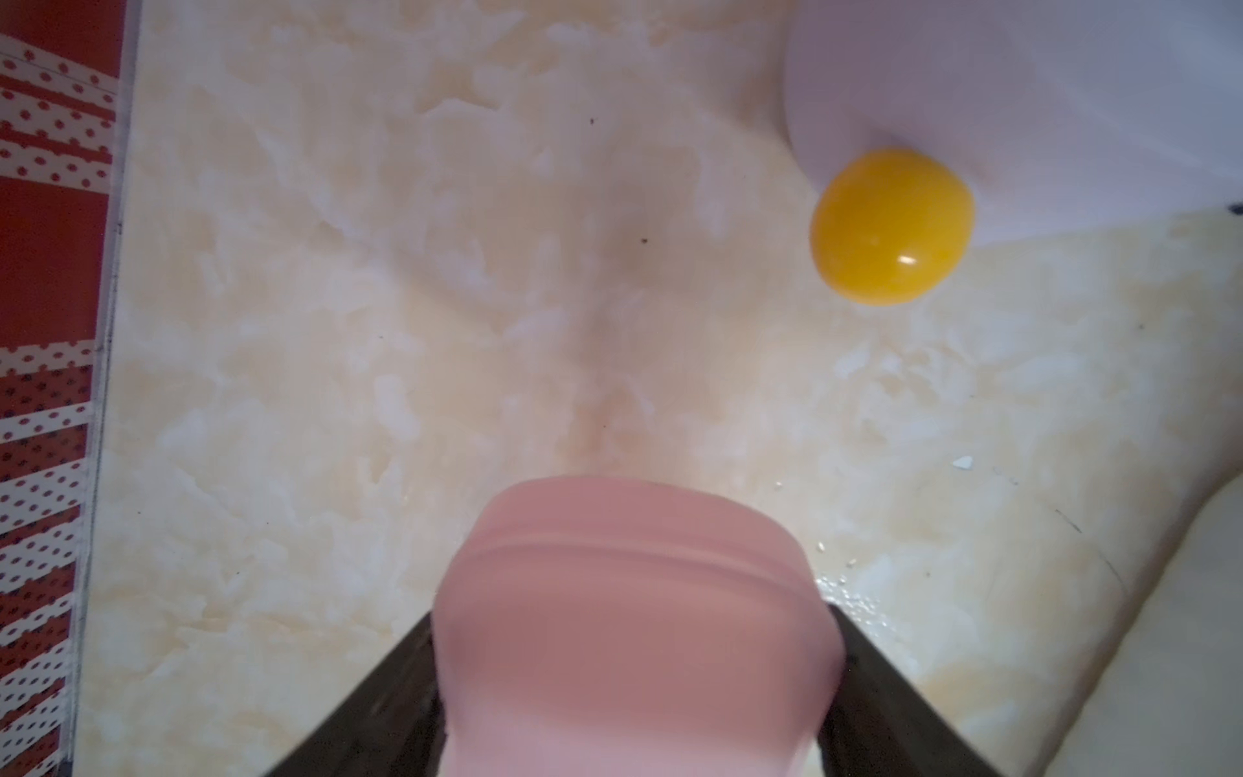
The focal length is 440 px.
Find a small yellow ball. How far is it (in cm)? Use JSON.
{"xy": [891, 226], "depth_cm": 8.7}
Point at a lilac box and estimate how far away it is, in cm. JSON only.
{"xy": [1008, 100], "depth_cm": 6.4}
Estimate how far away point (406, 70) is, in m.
0.145
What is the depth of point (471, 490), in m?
0.173
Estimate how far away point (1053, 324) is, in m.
0.154
